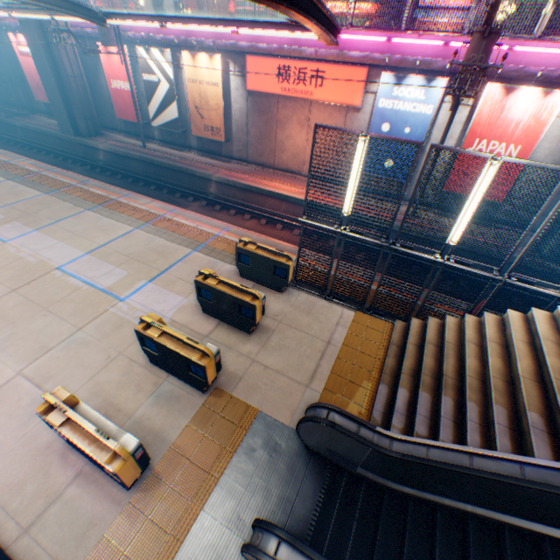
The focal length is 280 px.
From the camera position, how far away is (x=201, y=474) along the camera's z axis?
5.20 meters

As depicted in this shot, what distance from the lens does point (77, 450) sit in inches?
212

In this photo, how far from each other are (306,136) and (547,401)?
15.5 metres

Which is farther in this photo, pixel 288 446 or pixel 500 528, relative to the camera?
pixel 288 446

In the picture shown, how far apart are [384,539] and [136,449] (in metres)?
4.26

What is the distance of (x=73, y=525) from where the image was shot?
456 cm

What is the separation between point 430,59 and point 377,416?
14.2m

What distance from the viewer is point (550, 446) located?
429 centimetres

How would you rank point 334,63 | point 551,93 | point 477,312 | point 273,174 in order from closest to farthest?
point 477,312 → point 551,93 → point 334,63 → point 273,174

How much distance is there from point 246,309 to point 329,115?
12.7 meters

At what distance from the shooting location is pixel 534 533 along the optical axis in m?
3.88

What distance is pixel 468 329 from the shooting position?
681 cm

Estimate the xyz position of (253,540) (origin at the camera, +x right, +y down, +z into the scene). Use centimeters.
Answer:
(-38, 366, 394)

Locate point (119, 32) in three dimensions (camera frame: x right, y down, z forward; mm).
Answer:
(-9291, -14304, 16203)

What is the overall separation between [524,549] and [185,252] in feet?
35.4

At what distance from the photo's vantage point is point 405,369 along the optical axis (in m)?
6.65

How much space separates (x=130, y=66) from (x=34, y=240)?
14246 mm

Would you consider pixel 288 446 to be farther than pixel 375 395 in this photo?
No

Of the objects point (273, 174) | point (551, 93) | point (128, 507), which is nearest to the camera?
point (128, 507)

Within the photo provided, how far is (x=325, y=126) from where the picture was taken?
6539mm

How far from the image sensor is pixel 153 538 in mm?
4496

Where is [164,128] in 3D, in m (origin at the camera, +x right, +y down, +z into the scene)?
(-7.96, -10.50, 19.38)
